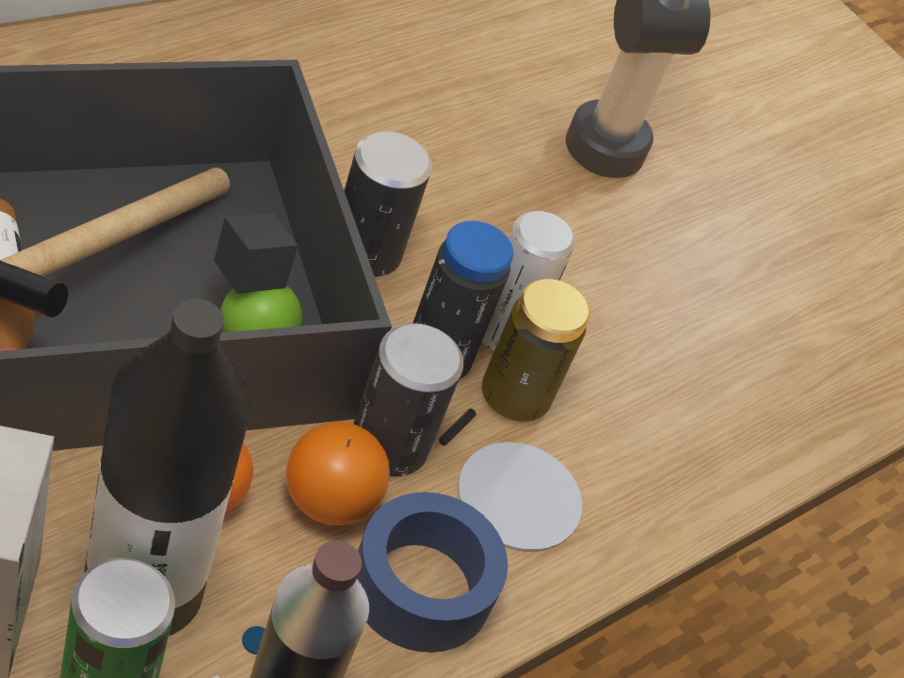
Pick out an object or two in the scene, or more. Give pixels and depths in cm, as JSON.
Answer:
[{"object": "bottle", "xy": [315, 618], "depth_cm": 107.7}]

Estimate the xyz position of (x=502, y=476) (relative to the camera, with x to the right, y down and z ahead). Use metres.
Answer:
(0.041, 0.113, 1.362)

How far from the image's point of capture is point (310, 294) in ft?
4.72

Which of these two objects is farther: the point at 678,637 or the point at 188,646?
the point at 678,637

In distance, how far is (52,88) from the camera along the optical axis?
1381 mm

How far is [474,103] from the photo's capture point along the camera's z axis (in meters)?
1.65

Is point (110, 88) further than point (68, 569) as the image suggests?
Yes

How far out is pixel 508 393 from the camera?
1379 millimetres

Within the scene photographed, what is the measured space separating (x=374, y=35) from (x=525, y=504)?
56.8 centimetres

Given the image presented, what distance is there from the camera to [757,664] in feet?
7.58

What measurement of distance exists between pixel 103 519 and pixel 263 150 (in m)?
0.50

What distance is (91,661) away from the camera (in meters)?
1.08

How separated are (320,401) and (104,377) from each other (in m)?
0.19

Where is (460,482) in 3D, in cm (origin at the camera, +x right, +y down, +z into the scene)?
(0.7, 11.6, 134.8)

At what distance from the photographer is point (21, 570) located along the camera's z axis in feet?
3.48

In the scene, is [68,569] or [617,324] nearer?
[68,569]

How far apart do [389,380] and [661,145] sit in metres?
0.55

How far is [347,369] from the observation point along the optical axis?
1309mm
